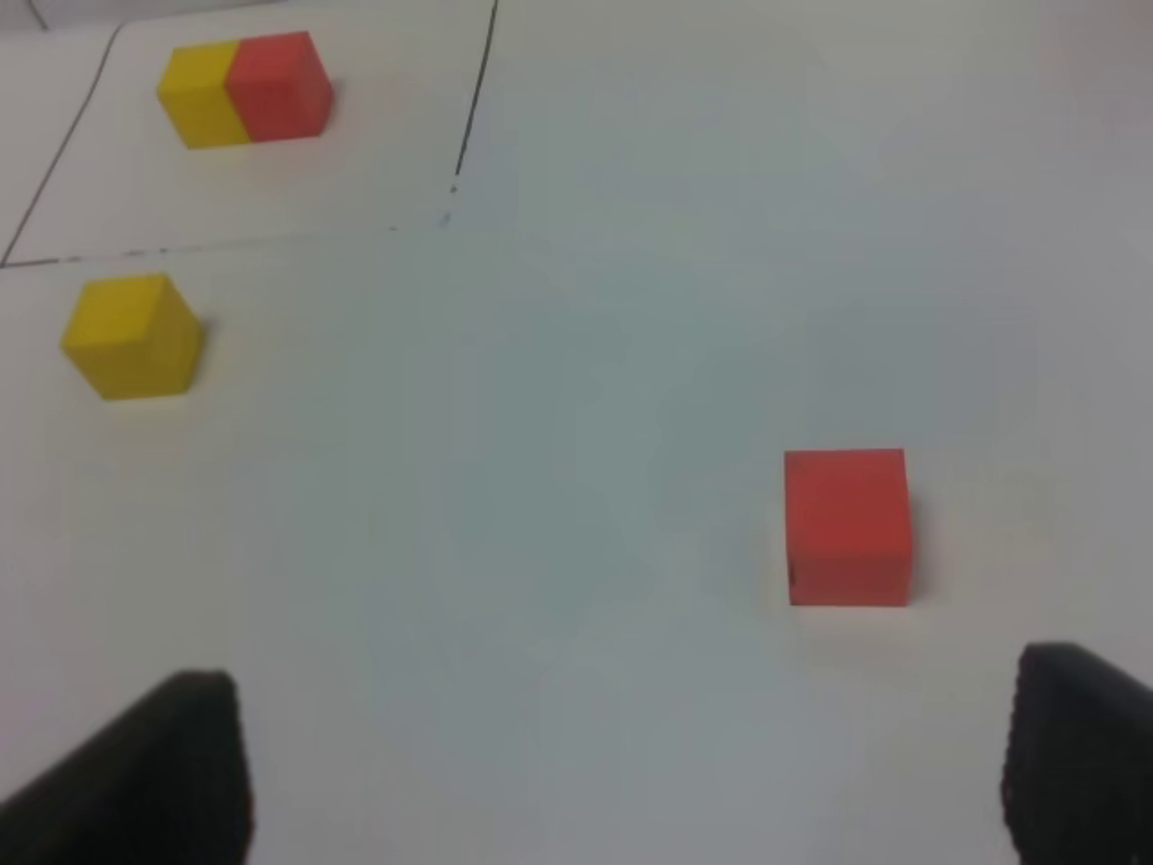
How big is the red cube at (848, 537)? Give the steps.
Actual size ≈ 5.2 cm
Edge pixels: (848, 451), (848, 606)
Size in the image = 606 - 451 = 155 px
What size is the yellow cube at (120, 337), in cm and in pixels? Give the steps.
Actual size ≈ 6.0 cm
Edge pixels: (61, 343), (205, 330)
Size in the image = sqrt((205 - 61)^2 + (343 - 330)^2) = 145 px
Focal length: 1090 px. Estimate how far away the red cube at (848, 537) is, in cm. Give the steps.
Depth = focal length * actual size / size in the image = 1090 * 5.2 / 155 = 36.6 cm
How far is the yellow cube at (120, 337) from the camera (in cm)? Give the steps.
Depth = focal length * actual size / size in the image = 1090 * 6.0 / 145 = 45.1 cm
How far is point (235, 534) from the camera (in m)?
0.431
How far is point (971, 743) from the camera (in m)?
0.338
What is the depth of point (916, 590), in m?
0.373
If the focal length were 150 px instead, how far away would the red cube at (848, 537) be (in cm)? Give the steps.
Depth = focal length * actual size / size in the image = 150 * 5.2 / 155 = 5.0 cm
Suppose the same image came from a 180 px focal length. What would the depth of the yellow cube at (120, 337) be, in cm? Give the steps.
Depth = focal length * actual size / size in the image = 180 * 6.0 / 145 = 7.4 cm
